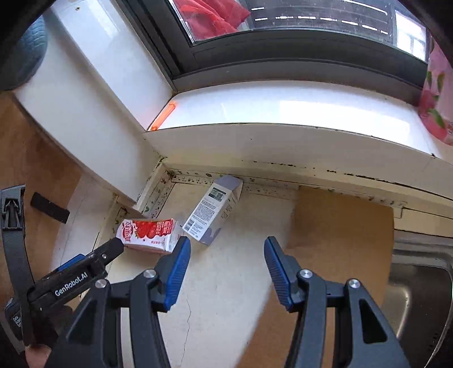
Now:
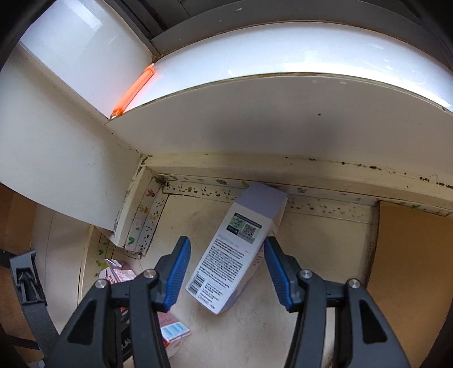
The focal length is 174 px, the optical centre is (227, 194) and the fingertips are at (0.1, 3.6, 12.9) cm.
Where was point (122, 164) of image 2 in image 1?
[148, 160]
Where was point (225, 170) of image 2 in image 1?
[212, 167]
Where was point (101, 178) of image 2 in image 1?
[134, 167]
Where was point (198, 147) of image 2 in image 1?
[197, 154]
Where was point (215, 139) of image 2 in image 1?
[209, 151]
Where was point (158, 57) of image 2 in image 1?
[176, 93]
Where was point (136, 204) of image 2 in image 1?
[153, 186]
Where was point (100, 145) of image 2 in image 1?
[136, 146]
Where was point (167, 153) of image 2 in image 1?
[178, 156]
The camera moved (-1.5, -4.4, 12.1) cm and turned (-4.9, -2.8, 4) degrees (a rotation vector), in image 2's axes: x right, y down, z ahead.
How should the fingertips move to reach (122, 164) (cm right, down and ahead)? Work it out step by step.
Match in image 1: (148, 160)
Lens distortion: too large to triangulate
Depth by eye ≈ 17.3 cm
Right of the camera ≈ -12.2 cm
Down from the camera ≈ -3.6 cm
Offset = (right, down, depth) - fingertips = (-12.2, -3.6, 17.3) - (0.1, 3.6, 12.9) = (-12.3, -7.2, 4.4) cm
Would the fingertips close on that exact spot? no
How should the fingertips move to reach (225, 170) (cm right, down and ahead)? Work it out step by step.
Match in image 1: (212, 167)
Lens distortion: small
With the camera's turn undone = (212, 167) rotated by (4.9, 2.8, -4) degrees = (218, 152)
Parallax in y = 152 - 170 = -18 px
Pixels from centre = 152 - 194 = -42 px
Depth = (focal length * move down - pixels from centre * move ahead) / parallax = (174 * (-4.4) - (-42) * 12.1) / (-18) = (-765.6 - (-508.2)) / (-18) = -257.4 / (-18) = 14.3 cm
Right of the camera = (x - centre x) * depth / focal length = (225 - 227) * 14.3 / 174 = -0.2 cm
Down from the camera = (y - centre y) * depth / focal length = (170 - 194) * 14.3 / 174 = -2.0 cm
Offset = (right, down, depth) - fingertips = (-0.2, -2.0, 14.3) - (0.1, 3.6, 12.9) = (-0.3, -5.6, 1.4) cm
Would the fingertips close on that exact spot? no
